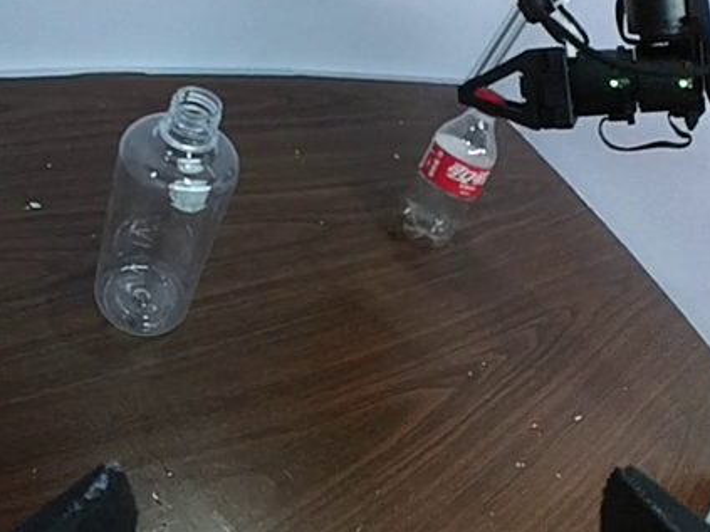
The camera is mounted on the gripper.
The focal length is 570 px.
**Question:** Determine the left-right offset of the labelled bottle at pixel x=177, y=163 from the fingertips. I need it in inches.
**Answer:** 3.8 inches left.

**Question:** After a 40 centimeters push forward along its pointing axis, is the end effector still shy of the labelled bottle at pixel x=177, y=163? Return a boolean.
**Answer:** False

